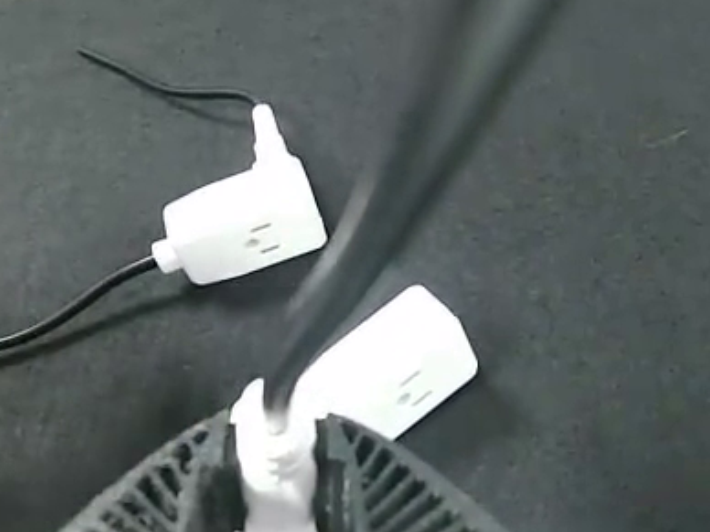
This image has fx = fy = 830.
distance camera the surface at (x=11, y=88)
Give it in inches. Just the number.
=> 13.9
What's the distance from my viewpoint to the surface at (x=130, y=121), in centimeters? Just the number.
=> 32.4
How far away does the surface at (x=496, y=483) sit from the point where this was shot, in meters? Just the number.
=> 0.215
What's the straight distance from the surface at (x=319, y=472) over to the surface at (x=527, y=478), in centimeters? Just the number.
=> 10.6
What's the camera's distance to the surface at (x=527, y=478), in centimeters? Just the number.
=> 21.4
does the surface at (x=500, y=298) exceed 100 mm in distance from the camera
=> yep
